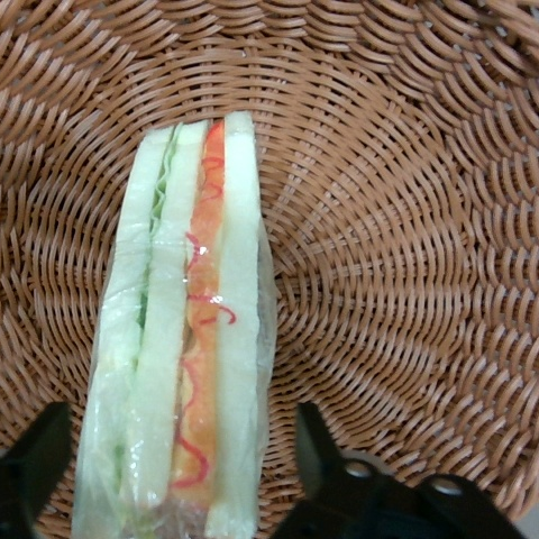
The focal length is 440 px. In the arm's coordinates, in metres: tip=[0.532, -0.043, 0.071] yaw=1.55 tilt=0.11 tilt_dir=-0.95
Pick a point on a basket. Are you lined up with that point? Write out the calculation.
Basket: pixel (396, 225)
Going straight down, the gripper lands at: (186, 414)
Error right in the image ~ 0.089 m
Error up in the image ~ 0.065 m
Image right, in the arm's axes = (cos(yaw), sin(yaw)) = (cos(1.55), sin(1.55)) = (0.021, 1.000)
Image up, in the arm's axes = (-sin(yaw), cos(yaw)) = (-1.000, 0.021)
Move = error right * image right + error up * image up = 0.089 * (0.021, 1.000) + 0.065 * (-1.000, 0.021) = (-0.063, 0.090) m
Target = tip + move = (0.532, -0.043) + (-0.063, 0.090) = (0.469, 0.047) m
Length of the move = sqrt((-0.063)**2 + 0.090**2) = 0.110 m
Lined up (within 0.02 m)? 0.110 >= 0.02, so no
